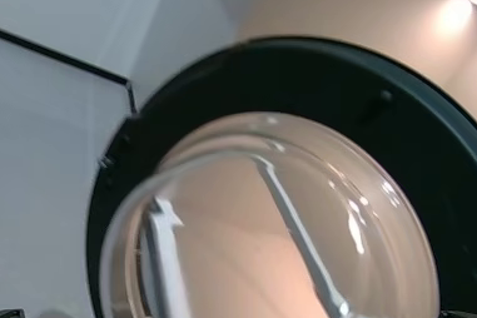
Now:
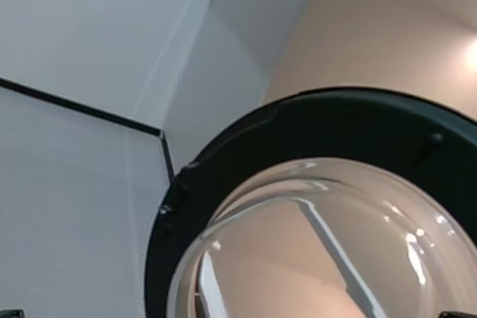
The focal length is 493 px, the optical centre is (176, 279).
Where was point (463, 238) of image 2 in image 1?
[408, 209]
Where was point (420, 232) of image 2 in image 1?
[363, 200]
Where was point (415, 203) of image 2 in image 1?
[361, 169]
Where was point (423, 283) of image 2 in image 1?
[362, 253]
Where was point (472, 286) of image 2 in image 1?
[412, 259]
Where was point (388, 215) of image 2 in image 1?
[333, 181]
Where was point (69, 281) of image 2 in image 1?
[20, 233]
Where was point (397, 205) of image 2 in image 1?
[343, 171]
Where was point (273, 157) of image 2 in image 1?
[219, 109]
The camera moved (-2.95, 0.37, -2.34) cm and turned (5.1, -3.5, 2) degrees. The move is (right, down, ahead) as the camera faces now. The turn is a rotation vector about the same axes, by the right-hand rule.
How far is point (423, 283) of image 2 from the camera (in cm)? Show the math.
Match in image 1: (362, 253)
Lens distortion: small
Without the rotation = (362, 253) rotated by (-5.1, 3.5, -2) degrees = (397, 290)
Shift in x = 397 - 423 = -26 px
Pixels from centre = 397 - 176 = 221 px
Depth = (focal length * move right - pixels from centre * move ahead) / shift = (493 * (-2.95) - 221 * (-2.34)) / (-26) = (-1454.35 - (-517.14)) / (-26) = -937.21 / (-26) = 36.0 cm
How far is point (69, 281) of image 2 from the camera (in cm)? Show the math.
Match in image 1: (20, 233)
Lens distortion: small
Without the rotation = (20, 233) rotated by (-5.1, 3.5, -2) degrees = (52, 282)
Shift in x = 52 - 69 = -17 px
Pixels from centre = 52 - 176 = -124 px
Depth = (focal length * move right - pixels from centre * move ahead) / shift = (493 * (-2.95) - (-124) * (-2.34)) / (-17) = (-1454.35 - 290.16) / (-17) = -1744.51 / (-17) = 102.6 cm
